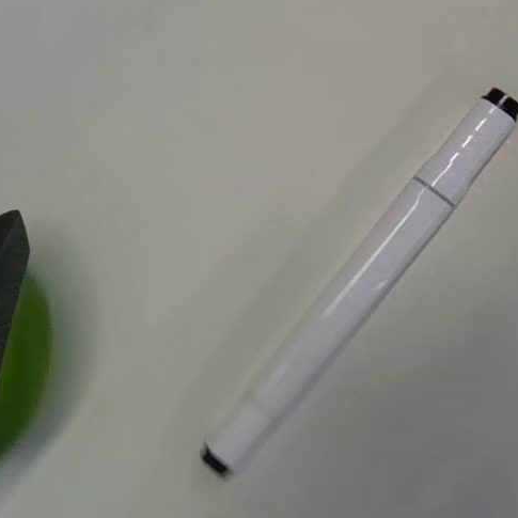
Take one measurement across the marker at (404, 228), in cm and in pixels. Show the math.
Real size ~ 16.0 cm
Edges: (214, 470), (509, 97)
Apparent size = sqrt((509 - 214)**2 + (470 - 97)**2) = 476 px
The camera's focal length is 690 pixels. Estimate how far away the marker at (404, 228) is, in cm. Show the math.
Distance from the camera = focal length * real size / apparent size = 690 * 16.0 / 476 = 23.2 cm
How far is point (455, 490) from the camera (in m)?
0.228
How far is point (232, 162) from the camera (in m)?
0.241
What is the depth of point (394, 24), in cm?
22.9
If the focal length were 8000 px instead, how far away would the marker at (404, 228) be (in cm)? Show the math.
Distance from the camera = focal length * real size / apparent size = 8000 * 16.0 / 476 = 268.9 cm
